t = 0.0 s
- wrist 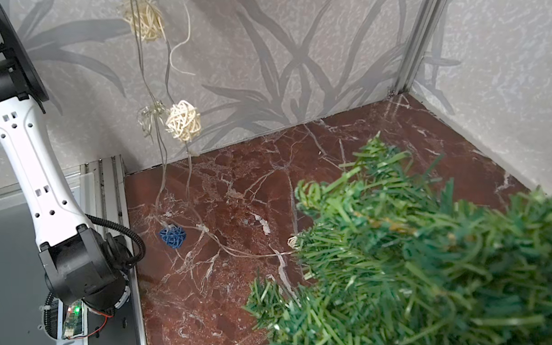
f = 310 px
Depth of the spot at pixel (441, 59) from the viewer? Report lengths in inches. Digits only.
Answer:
31.0
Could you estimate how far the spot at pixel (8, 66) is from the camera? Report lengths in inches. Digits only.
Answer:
13.9
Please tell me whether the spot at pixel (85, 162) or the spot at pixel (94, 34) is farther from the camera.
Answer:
spot at pixel (85, 162)
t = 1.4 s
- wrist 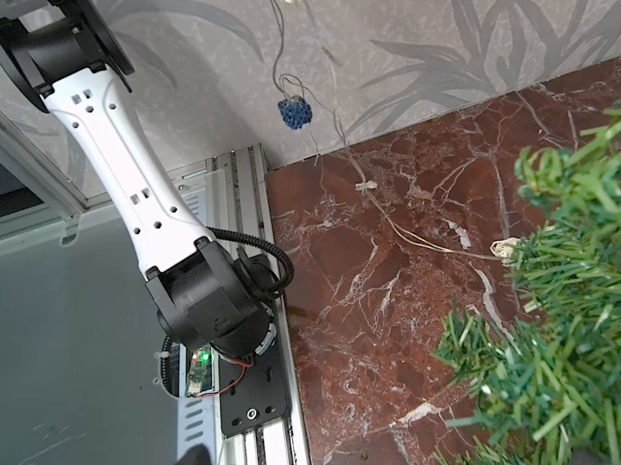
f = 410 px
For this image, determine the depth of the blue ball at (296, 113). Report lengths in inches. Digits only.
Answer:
25.9
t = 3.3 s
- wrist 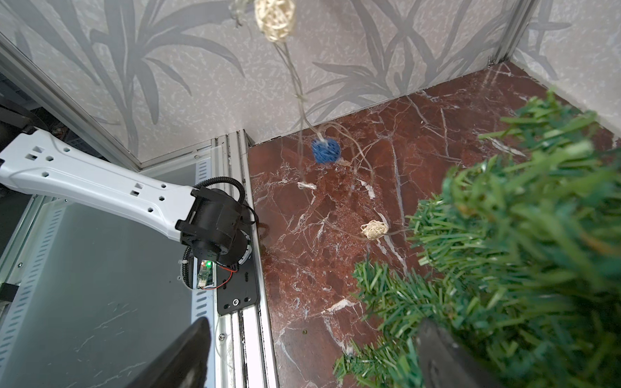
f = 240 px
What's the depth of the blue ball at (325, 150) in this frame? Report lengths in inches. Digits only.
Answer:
21.0
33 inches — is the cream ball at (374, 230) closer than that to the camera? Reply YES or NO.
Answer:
YES.
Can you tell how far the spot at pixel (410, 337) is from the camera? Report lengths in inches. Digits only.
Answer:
5.4
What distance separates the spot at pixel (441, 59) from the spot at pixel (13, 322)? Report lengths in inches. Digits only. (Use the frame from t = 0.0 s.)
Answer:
38.1
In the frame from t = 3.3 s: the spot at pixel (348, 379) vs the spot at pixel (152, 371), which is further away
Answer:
spot at pixel (348, 379)
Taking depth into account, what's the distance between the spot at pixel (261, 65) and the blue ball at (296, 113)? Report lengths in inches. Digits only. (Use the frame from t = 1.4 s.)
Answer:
3.3
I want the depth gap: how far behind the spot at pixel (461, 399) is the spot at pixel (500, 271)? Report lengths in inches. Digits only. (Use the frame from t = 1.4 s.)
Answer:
2.4
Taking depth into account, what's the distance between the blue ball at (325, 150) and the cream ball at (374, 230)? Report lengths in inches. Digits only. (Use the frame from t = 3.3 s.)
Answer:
8.0
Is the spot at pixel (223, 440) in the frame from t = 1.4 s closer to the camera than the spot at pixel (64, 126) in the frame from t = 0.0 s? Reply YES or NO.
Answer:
YES.
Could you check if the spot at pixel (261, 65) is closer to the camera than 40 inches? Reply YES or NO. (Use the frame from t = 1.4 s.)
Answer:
YES.
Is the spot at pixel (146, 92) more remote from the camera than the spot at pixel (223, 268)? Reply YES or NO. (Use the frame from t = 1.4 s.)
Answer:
YES.
